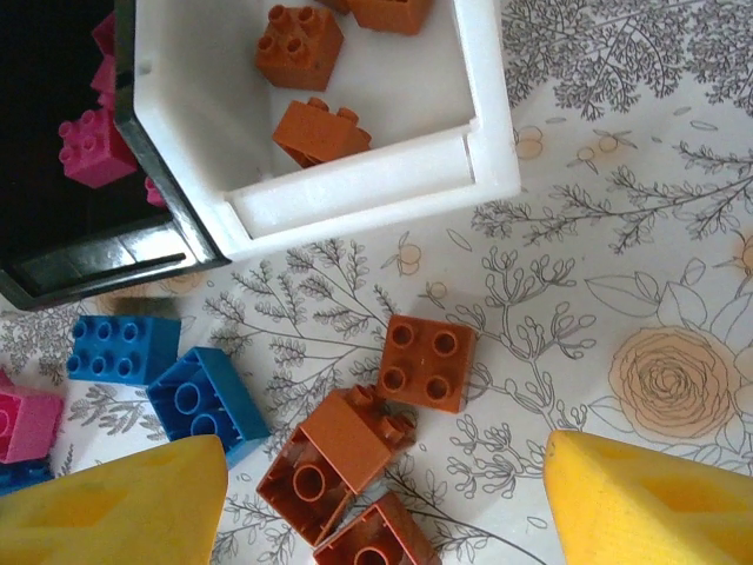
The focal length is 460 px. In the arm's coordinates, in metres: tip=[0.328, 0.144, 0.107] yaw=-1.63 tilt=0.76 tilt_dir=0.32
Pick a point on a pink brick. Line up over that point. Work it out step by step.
Pink brick: pixel (24, 424)
Where the gripper would land: (463, 431)
Offset right in the picture ≈ -0.210 m
Offset up in the picture ≈ 0.003 m
Picture right, in the arm's axes = (cos(yaw), sin(yaw)) = (cos(-1.63), sin(-1.63)) = (-0.059, -0.998)
Picture up, in the arm's axes = (-sin(yaw), cos(yaw)) = (0.998, -0.059)
Move = offset right × picture right + offset up × picture up = -0.210 × (-0.059, -0.998) + 0.003 × (0.998, -0.059) = (0.015, 0.209) m
Target = tip + move = (0.328, 0.144) + (0.015, 0.209) = (0.343, 0.353) m
Length of the move = √(0.015² + 0.209²) = 0.210 m
Lined up before the move (within 0.02 m)? 0.210 ≥ 0.02, so no
